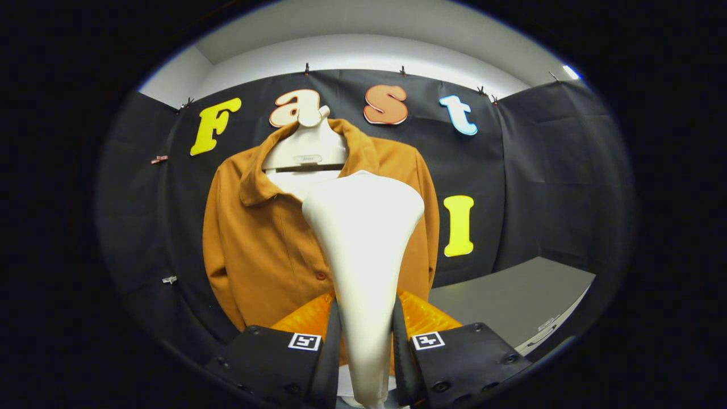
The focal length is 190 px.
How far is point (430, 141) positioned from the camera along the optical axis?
0.750 metres

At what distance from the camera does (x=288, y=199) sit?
0.248 metres

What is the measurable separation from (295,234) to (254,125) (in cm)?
66.0

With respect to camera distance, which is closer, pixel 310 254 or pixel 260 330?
pixel 260 330

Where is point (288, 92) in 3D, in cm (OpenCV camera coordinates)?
(-35.3, -61.2, 60.3)

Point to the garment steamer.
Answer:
[364,244]

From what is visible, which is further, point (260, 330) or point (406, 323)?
point (406, 323)

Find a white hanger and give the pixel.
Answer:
[306, 148]

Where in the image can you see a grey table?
(512,301)

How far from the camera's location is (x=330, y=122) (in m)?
0.307

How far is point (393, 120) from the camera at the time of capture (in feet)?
2.340

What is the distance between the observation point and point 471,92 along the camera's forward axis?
778mm

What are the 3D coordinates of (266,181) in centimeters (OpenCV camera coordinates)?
(-14.7, -5.1, 23.8)

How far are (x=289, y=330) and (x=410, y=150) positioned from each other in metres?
0.326

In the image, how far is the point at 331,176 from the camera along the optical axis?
270 millimetres

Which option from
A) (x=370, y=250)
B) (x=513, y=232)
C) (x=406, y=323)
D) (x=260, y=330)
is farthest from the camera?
(x=513, y=232)

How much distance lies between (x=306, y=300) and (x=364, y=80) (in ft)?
3.214

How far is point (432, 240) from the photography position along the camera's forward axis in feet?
0.948

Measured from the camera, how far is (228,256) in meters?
0.236

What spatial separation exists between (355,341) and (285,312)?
0.733 feet

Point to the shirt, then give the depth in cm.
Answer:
(261, 244), 25.2 cm
